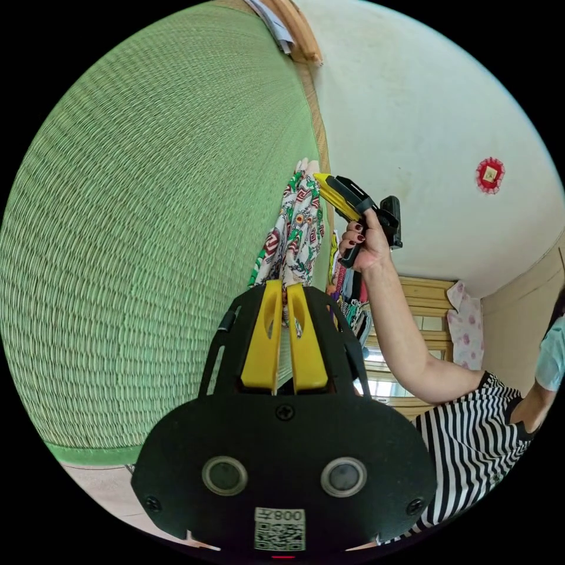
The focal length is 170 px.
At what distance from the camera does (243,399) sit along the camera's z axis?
0.163 ft

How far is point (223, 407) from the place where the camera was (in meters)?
0.047

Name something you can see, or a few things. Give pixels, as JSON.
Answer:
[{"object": "pale wall", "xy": [424, 106]}, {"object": "green woven mat", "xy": [153, 235]}, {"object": "red green floral short sleeve", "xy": [292, 232]}, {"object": "small red ornament", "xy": [489, 175]}]

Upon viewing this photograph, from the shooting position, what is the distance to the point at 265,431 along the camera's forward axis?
0.135ft
